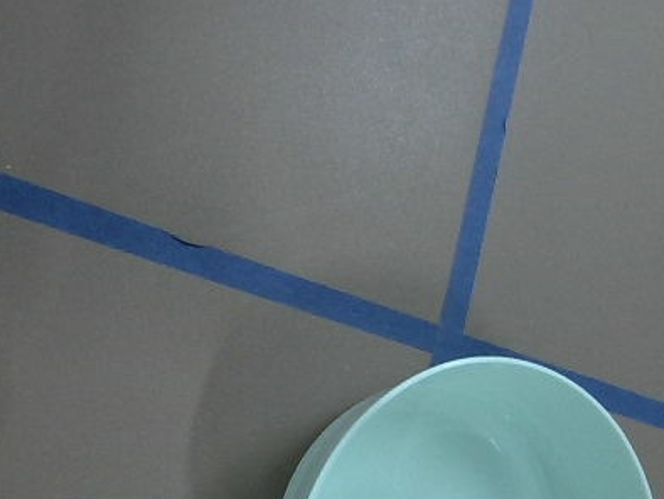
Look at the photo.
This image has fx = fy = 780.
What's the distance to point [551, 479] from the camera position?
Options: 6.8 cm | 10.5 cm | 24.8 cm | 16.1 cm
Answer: 24.8 cm
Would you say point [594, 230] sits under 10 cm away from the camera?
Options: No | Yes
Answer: No
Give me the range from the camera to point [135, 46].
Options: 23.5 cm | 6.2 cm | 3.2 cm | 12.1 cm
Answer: 23.5 cm
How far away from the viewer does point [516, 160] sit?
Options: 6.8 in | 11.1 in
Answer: 11.1 in
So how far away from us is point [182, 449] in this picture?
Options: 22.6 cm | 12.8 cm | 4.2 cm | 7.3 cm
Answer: 22.6 cm
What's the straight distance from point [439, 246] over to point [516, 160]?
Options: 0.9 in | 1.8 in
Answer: 1.8 in
